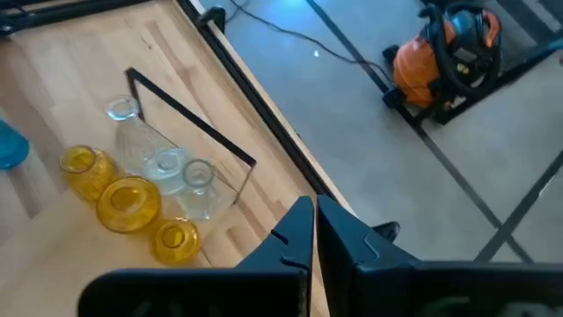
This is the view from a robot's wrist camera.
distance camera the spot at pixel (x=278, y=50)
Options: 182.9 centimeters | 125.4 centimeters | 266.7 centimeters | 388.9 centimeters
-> 182.9 centimeters
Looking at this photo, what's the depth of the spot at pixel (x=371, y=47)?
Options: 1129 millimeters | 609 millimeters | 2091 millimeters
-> 2091 millimeters
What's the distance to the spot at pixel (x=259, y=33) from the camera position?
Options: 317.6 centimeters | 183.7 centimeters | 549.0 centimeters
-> 183.7 centimeters
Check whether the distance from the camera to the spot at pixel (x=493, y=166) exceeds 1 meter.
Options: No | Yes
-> Yes
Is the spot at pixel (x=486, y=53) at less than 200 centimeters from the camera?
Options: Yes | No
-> Yes
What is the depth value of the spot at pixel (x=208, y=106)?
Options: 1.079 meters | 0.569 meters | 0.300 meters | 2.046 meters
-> 0.569 meters
